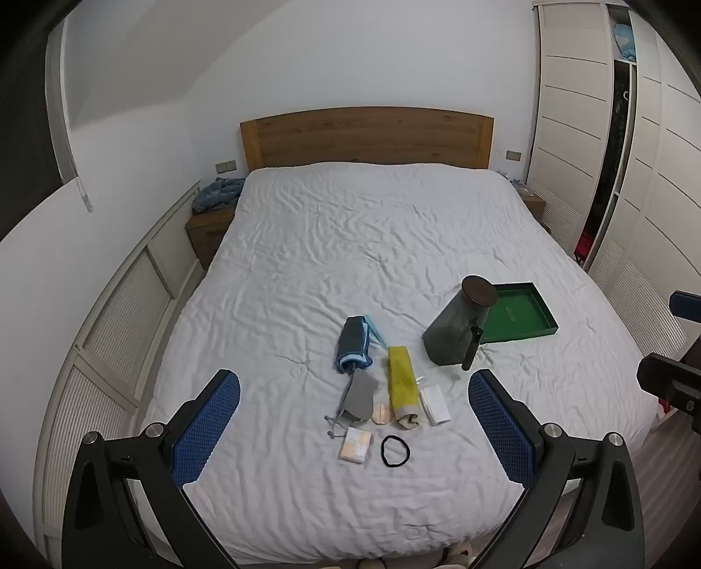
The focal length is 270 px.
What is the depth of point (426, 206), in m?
1.278
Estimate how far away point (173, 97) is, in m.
1.169
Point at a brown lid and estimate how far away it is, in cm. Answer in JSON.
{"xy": [479, 291], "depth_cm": 54.4}
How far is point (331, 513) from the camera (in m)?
0.401
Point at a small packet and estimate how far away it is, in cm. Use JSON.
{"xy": [355, 444], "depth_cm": 50.5}
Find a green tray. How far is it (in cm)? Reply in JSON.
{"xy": [523, 313], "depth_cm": 77.3}
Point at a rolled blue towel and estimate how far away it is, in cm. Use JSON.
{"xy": [352, 345], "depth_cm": 66.2}
